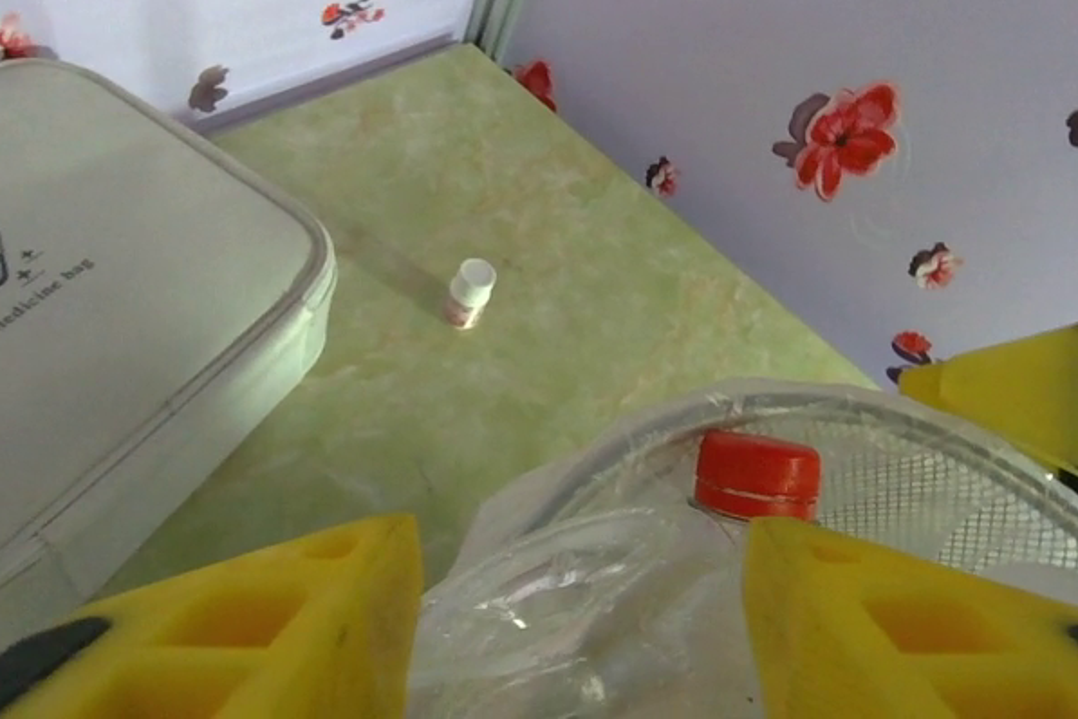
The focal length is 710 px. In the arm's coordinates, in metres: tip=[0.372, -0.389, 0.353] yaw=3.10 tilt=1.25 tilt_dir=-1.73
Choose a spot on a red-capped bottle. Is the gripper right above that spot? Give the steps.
Red-capped bottle: pixel (757, 476)
Spot straight below the gripper: (467, 629)
Offset right in the picture: about 0.062 m
Offset up in the picture: about 0.038 m
Picture right, in the arm's axes = (cos(yaw), sin(yaw)) = (cos(3.10), sin(3.10)) = (-0.999, 0.042)
Picture up, in the arm's axes = (-sin(yaw), cos(yaw)) = (-0.042, -0.999)
Move = offset right * picture right + offset up * picture up = 0.062 * (-0.999, 0.042) + 0.038 * (-0.042, -0.999) = (-0.064, -0.035) m
Target = tip + move = (0.372, -0.389) + (-0.064, -0.035) = (0.308, -0.424) m
Distance to move = sqrt((-0.064)^2 + (-0.035)^2) = 0.073 m
Lined up (within 0.02 m)? 0.073 >= 0.02, so no
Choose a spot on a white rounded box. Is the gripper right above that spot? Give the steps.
White rounded box: pixel (120, 304)
Spot straight below the gripper: (467, 629)
Offset right in the picture: about -0.149 m
Offset up in the picture: about 0.172 m
Picture right, in the arm's axes = (cos(yaw), sin(yaw)) = (cos(3.10), sin(3.10)) = (-0.999, 0.042)
Picture up, in the arm's axes = (-sin(yaw), cos(yaw)) = (-0.042, -0.999)
Move = offset right * picture right + offset up * picture up = -0.149 * (-0.999, 0.042) + 0.172 * (-0.042, -0.999) = (0.142, -0.178) m
Target = tip + move = (0.372, -0.389) + (0.142, -0.178) = (0.514, -0.567) m
Distance to move = sqrt(0.142^2 + (-0.178)^2) = 0.228 m
Lined up (within 0.02 m)? 0.228 >= 0.02, so no
